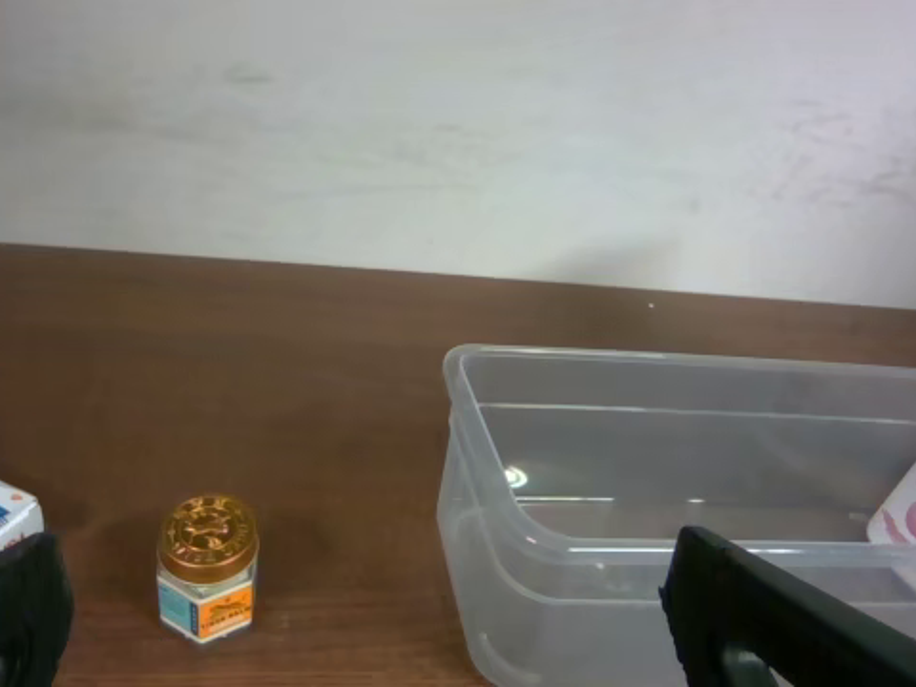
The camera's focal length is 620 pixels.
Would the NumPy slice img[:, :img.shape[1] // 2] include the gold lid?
yes
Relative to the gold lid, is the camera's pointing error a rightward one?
yes
